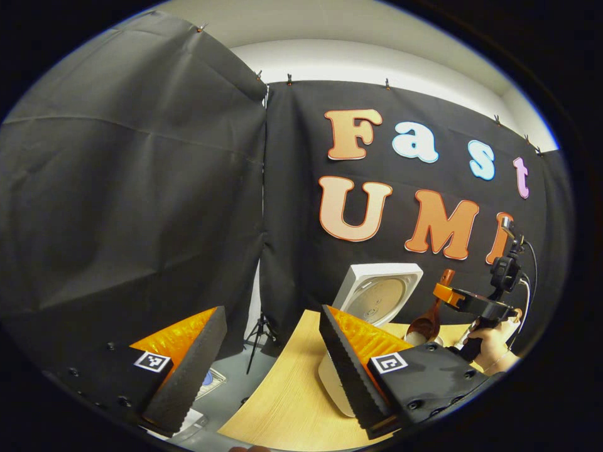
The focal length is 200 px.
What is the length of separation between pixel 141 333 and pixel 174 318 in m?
0.149

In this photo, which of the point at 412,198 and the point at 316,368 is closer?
the point at 316,368

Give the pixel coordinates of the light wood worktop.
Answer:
(285, 401)

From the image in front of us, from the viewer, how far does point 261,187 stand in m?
1.127

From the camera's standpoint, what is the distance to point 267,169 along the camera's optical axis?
112.9 centimetres

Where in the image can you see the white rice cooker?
[332, 382]

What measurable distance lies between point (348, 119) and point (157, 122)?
0.947 metres

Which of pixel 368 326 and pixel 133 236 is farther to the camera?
pixel 133 236

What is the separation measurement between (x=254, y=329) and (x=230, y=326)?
0.368 meters

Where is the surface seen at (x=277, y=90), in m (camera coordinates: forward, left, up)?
(1.076, 0.123, 1.053)

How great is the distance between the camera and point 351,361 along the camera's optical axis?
7.8 centimetres

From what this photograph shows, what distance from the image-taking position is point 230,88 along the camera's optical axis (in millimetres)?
688

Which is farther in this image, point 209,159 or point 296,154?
point 296,154

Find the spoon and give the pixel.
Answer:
(429, 317)

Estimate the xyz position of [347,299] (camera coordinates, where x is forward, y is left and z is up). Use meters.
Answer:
(0.431, -0.110, -0.190)

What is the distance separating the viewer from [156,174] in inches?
16.03

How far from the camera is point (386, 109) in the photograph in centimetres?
88.1

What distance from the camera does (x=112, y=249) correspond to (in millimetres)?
293

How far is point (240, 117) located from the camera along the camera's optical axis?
82.6cm

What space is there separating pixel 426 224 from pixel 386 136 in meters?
0.542
